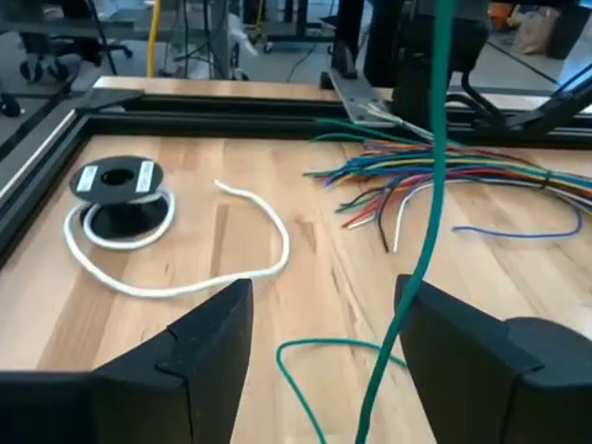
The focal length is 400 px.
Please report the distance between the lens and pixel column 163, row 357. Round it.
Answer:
6 centimeters
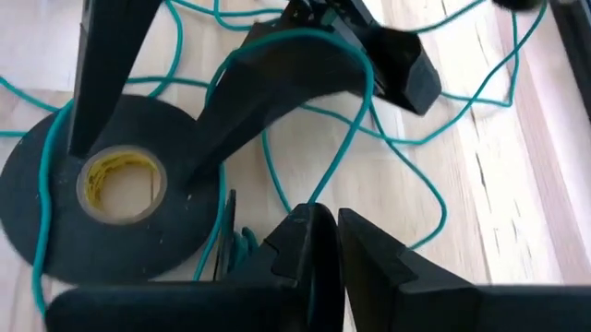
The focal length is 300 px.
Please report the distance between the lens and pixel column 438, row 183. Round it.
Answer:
17 centimeters
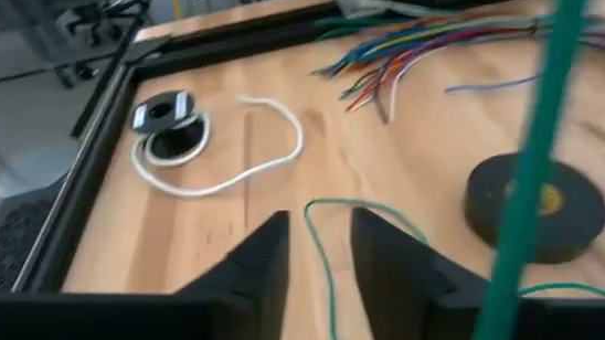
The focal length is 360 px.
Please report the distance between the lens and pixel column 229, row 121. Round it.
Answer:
37 centimeters
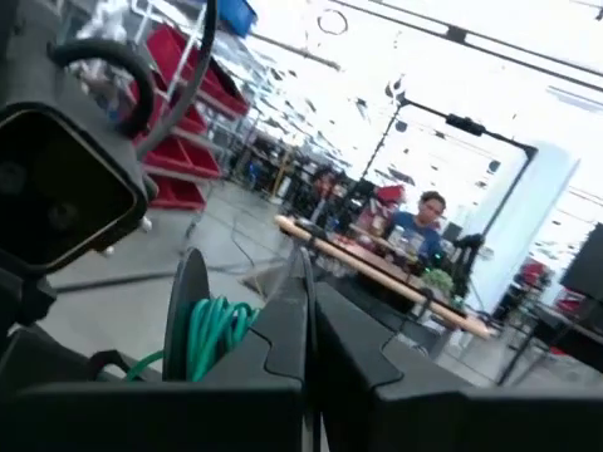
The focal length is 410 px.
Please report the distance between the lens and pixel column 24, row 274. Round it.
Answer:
12 centimeters
